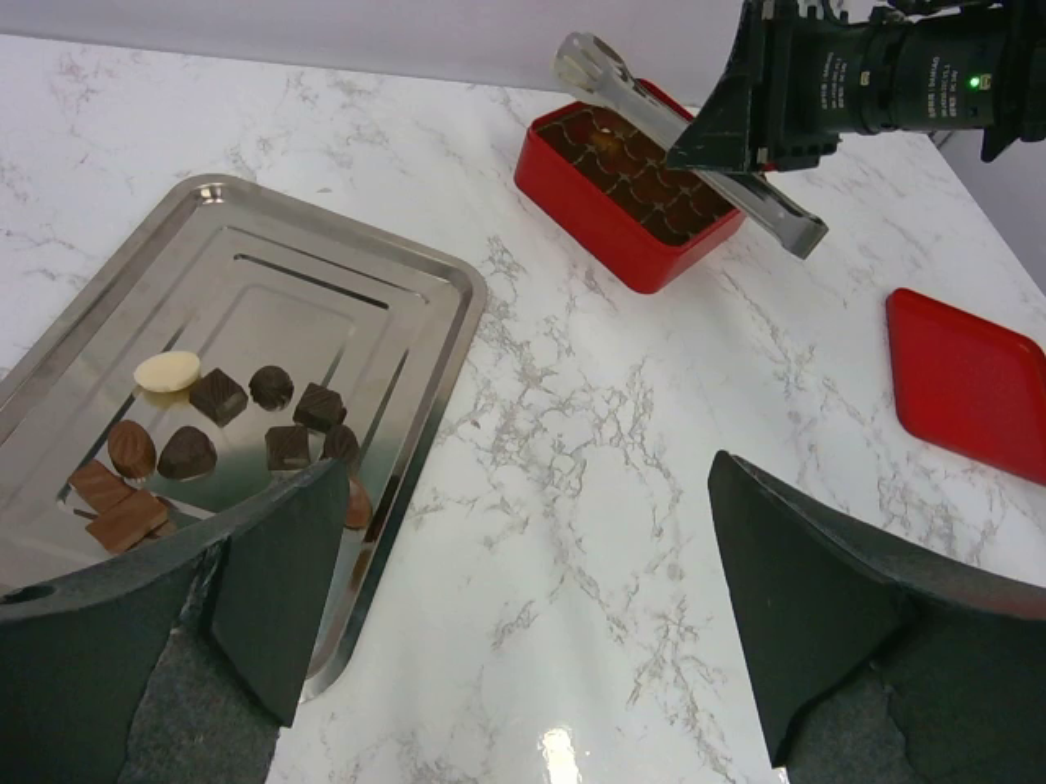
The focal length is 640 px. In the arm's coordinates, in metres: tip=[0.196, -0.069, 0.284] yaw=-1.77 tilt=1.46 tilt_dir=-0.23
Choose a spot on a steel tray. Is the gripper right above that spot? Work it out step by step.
Steel tray: at (309, 296)
Spot straight below the gripper: (412, 676)
Offset right in the picture: about -0.104 m
Offset up in the picture: about 0.265 m
Picture right, in the arm's axes = (cos(yaw), sin(yaw)) = (cos(-1.77), sin(-1.77)) = (-0.198, -0.980)
Picture up, in the arm's axes = (-sin(yaw), cos(yaw)) = (0.980, -0.198)
Move = offset right * picture right + offset up * picture up = -0.104 * (-0.198, -0.980) + 0.265 * (0.980, -0.198) = (0.280, 0.049) m
Goal = tip + move = (0.196, -0.069) + (0.280, 0.049) = (0.476, -0.020) m
Length of the move = sqrt(0.280^2 + 0.049^2) = 0.284 m
Lined up (within 0.02 m)? 0.284 >= 0.02, so no
